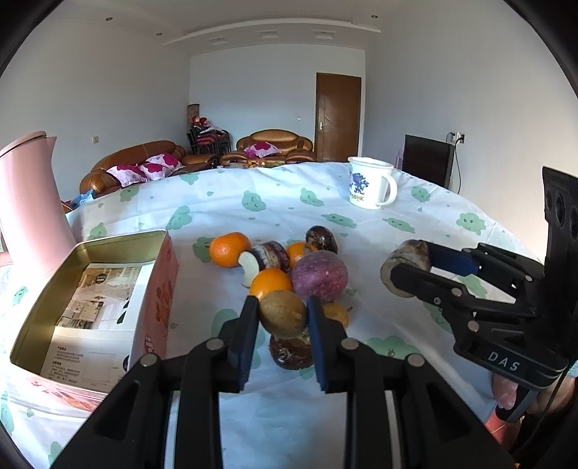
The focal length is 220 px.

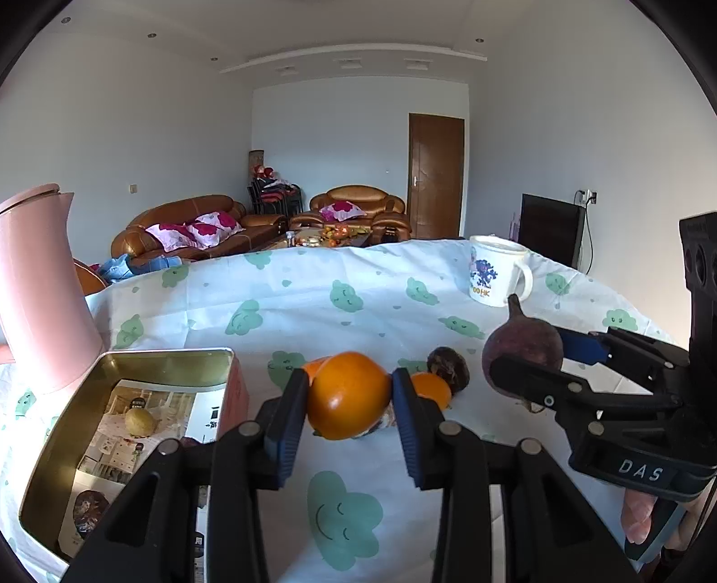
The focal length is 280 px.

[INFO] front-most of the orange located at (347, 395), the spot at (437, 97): the orange located at (347, 395)
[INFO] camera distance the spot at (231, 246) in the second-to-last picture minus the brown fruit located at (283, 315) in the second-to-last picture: 12.6 cm
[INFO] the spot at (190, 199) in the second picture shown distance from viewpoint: 261.5 cm
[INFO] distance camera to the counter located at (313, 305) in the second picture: 38.3 cm
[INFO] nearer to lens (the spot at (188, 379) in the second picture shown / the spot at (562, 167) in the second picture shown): the spot at (188, 379) in the second picture shown
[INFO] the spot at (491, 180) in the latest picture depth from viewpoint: 302.0 cm
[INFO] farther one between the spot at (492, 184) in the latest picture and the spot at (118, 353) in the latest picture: the spot at (492, 184) in the latest picture
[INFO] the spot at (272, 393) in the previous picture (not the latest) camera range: 12.7 cm
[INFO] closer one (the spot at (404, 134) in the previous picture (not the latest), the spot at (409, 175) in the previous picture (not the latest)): the spot at (409, 175) in the previous picture (not the latest)
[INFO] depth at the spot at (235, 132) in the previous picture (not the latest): 393.0 cm
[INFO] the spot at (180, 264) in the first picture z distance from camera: 25.5 cm
